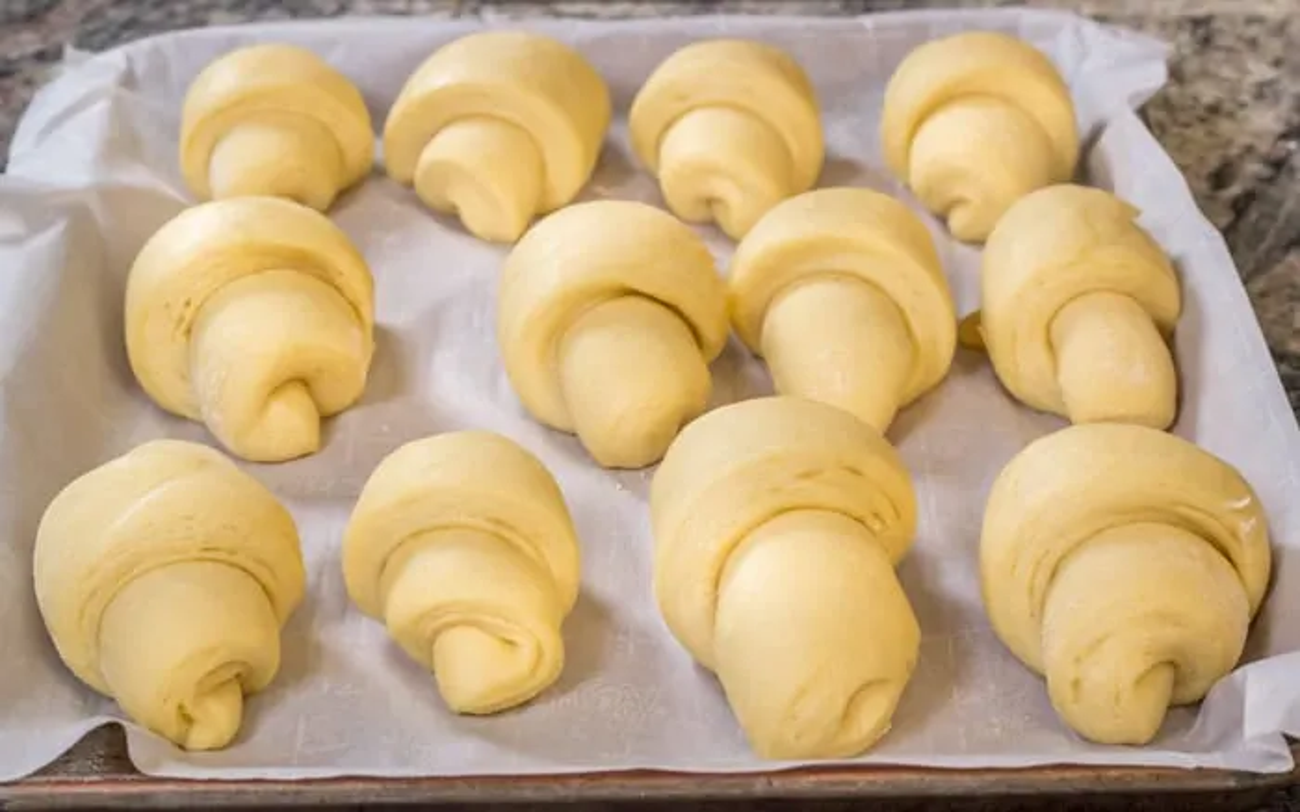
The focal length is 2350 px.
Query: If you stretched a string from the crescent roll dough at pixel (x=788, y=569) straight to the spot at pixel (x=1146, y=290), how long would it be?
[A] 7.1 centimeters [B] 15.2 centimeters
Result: [B]
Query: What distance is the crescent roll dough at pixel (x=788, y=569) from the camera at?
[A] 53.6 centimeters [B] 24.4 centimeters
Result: [A]
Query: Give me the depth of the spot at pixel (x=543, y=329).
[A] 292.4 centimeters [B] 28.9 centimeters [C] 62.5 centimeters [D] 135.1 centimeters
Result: [C]
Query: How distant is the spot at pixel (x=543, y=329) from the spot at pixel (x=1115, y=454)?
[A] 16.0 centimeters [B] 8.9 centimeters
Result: [A]
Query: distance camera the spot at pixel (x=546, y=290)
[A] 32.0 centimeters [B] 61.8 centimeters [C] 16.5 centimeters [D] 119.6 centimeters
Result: [B]
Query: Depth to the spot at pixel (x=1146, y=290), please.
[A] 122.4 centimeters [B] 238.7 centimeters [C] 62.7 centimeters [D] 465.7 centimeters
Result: [C]
